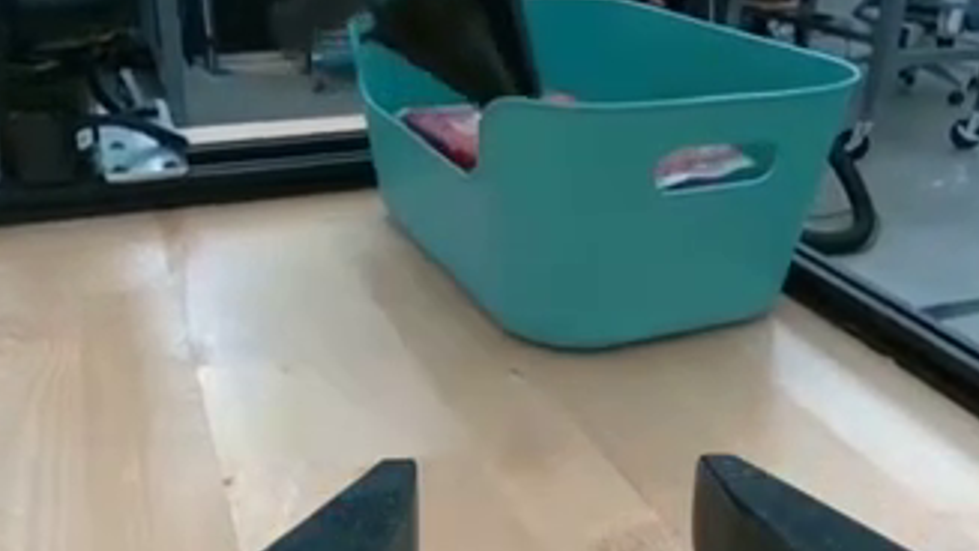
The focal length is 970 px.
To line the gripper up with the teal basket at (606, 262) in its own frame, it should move 0.051 m right and 0.064 m down.
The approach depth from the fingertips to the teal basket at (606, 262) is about 0.305 m.
